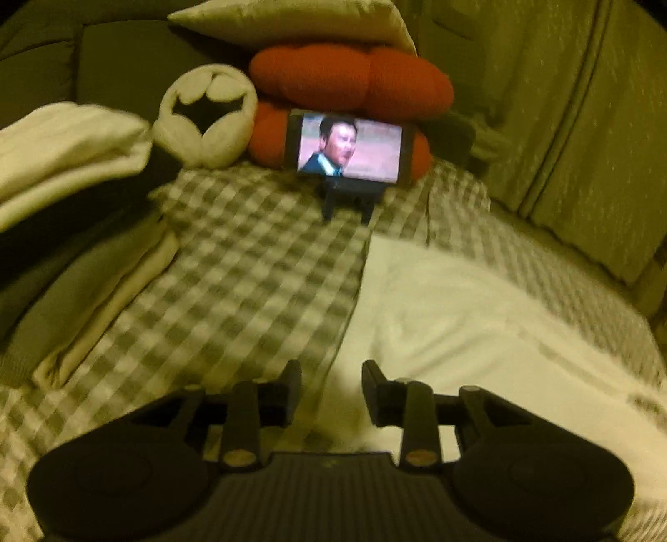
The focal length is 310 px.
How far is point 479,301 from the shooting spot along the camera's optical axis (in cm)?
29.8

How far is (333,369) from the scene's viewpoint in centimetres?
22.6

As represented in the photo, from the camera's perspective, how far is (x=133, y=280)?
0.770 feet

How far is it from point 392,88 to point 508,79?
5.201 feet

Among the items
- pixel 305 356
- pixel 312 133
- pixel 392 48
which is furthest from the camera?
pixel 392 48

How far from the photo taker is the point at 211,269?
287mm

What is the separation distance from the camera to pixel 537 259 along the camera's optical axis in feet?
1.420

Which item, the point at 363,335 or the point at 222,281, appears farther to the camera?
the point at 222,281

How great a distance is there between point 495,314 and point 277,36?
500 mm

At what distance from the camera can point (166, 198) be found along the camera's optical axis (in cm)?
35.5

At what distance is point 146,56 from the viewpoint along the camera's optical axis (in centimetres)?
32.2

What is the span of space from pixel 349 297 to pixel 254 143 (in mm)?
291

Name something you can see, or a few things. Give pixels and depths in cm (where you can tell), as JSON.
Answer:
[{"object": "grey-and-white checked bed", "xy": [234, 284], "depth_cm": 27.8}, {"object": "phone", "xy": [350, 146], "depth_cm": 33.9}, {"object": "round cream-and-black plush", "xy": [206, 114], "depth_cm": 39.0}, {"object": "small dark stand", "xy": [354, 187], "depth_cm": 34.6}, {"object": "pale pillow", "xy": [291, 21]}]

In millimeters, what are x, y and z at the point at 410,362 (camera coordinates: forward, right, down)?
(238, 64, 53)

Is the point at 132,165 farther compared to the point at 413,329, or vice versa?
the point at 413,329

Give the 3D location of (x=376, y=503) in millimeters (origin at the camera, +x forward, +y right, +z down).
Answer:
(49, 9, 39)

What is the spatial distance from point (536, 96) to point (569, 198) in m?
0.649

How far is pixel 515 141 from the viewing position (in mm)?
1449
